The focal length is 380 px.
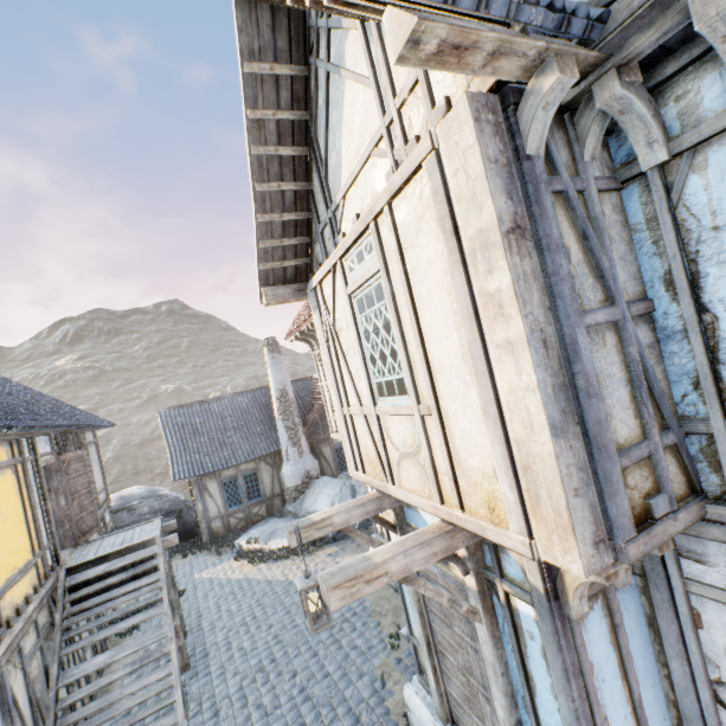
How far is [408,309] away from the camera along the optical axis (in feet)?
11.0

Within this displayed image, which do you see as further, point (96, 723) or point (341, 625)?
point (341, 625)

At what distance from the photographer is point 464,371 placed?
286 cm

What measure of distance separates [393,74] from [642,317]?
2.81 m

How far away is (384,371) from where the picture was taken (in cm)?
410

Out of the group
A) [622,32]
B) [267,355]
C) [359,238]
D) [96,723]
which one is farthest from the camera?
[267,355]

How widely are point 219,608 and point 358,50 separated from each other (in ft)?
42.0

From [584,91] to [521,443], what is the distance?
89.3 inches

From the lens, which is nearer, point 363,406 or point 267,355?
point 363,406

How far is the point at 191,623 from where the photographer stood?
10.2m

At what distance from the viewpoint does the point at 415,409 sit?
3.58m

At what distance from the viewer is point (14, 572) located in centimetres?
595

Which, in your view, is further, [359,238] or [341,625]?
[341,625]

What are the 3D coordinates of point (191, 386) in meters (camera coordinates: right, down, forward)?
(-33.25, 4.61, 73.54)

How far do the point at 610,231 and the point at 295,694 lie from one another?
8812 millimetres

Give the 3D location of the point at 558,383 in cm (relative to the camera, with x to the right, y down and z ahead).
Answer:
(120, 12, 232)

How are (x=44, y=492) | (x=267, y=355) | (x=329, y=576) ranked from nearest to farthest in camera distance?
(x=329, y=576) < (x=44, y=492) < (x=267, y=355)

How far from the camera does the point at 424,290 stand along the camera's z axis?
3.12 m

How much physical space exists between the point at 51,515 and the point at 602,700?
973cm

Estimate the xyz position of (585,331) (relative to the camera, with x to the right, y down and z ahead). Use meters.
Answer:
(1.38, -0.20, 2.35)

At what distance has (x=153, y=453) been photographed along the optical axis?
158 feet

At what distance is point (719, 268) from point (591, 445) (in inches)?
53.3

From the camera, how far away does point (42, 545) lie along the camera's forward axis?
282 inches
